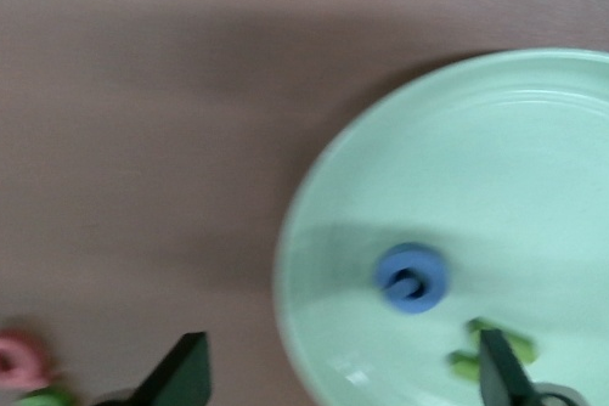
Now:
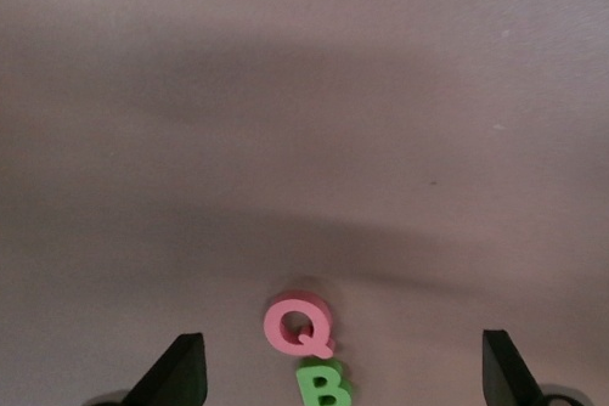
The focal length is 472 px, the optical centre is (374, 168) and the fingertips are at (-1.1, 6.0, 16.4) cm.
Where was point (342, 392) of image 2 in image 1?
out of view
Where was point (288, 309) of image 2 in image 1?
out of view
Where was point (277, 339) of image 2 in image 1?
out of view
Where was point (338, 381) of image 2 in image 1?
out of view
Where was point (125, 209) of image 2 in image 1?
out of view
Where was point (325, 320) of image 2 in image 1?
[33, 354]
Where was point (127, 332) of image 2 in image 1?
out of view
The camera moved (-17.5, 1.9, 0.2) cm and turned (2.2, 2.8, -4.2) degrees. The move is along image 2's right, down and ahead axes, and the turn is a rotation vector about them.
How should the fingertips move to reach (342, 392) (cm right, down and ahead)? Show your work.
Match in image 1: out of view, so can't triangulate
Depth: about 23.8 cm
Right of the camera = (x - centre x) * depth / focal length = (342 - 374) * 23.8 / 472 = -1.6 cm
Down from the camera = (y - centre y) * depth / focal length = (392 - 168) * 23.8 / 472 = 11.3 cm
Offset = (right, down, depth) - fingertips = (-1.6, 11.3, 23.8) - (-1.1, 6.0, 16.4) = (-0.5, 5.3, 7.4) cm
Between the fingers? no
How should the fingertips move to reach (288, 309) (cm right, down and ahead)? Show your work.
Match in image 1: out of view, so can't triangulate
Depth: about 22.8 cm
Right of the camera = (x - centre x) * depth / focal length = (288 - 374) * 22.8 / 472 = -4.2 cm
Down from the camera = (y - centre y) * depth / focal length = (309 - 168) * 22.8 / 472 = 6.8 cm
Offset = (right, down, depth) - fingertips = (-4.2, 6.8, 22.8) - (-1.1, 6.0, 16.4) = (-3.1, 0.8, 6.4) cm
Between the fingers? no
